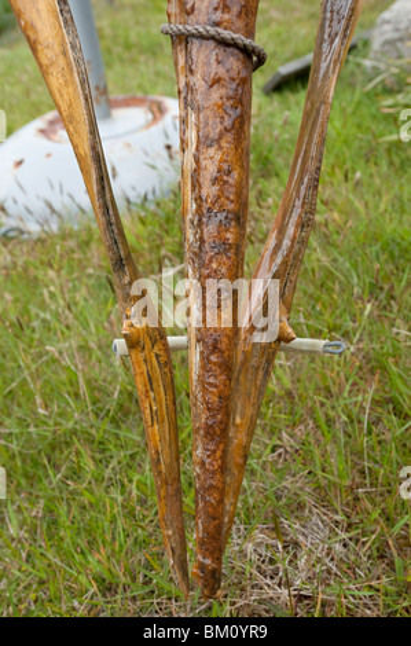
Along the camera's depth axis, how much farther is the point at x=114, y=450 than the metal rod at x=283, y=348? 12.7 in
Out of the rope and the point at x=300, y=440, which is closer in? The rope
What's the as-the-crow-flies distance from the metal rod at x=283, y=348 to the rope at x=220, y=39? 15.0 in
